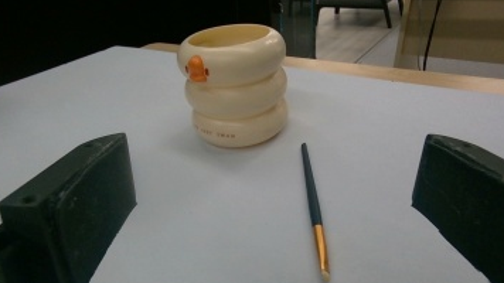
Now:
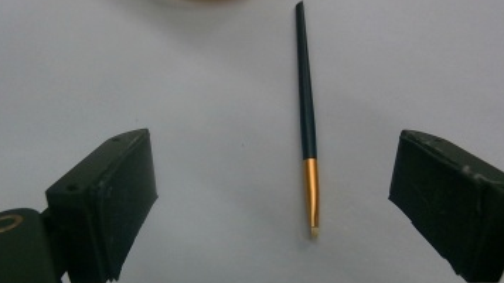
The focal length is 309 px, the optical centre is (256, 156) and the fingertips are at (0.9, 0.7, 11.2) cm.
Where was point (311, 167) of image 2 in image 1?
[319, 231]
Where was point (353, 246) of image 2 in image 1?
out of view
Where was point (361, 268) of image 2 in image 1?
out of view
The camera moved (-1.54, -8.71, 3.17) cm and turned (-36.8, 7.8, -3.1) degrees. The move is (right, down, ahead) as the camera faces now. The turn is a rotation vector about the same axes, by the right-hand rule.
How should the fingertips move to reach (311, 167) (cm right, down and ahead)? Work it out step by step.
Match in image 1: (319, 231)
Lens distortion: small
Without the rotation = (319, 231) rotated by (36.8, -7.8, 3.1) degrees = (278, 26)
Parallax in y = 26 - 167 = -141 px
Pixels from centre = 26 - 156 = -130 px
Depth = (focal length · move down - pixels from centre · move ahead) / parallax = (309 · (-8.71) - (-130) · 3.17) / (-141) = (-2691.39 - (-412.1)) / (-141) = -2279.29 / (-141) = 16.2 cm
Right of the camera = (x - centre x) · depth / focal length = (311 - 256) · 16.2 / 309 = 2.9 cm
Down from the camera = (y - centre y) · depth / focal length = (167 - 156) · 16.2 / 309 = 0.6 cm
Offset = (right, down, depth) - fingertips = (2.9, 0.6, 16.2) - (0.9, 0.7, 11.2) = (2.0, -0.1, 5.0) cm
If I closed now, would that point be between the fingertips? no
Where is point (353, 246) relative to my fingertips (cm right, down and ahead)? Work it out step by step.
Match in image 1: out of view, so can't triangulate
Estimated depth ≈ 15.4 cm
Right of the camera = (x - centre x) · depth / focal length = (353 - 256) · 15.4 / 309 = 4.8 cm
Down from the camera = (y - centre y) · depth / focal length = (246 - 156) · 15.4 / 309 = 4.5 cm
Offset = (right, down, depth) - fingertips = (4.8, 4.5, 15.4) - (0.9, 0.7, 11.2) = (3.9, 3.8, 4.2) cm
If I closed now, would that point be between the fingertips? no
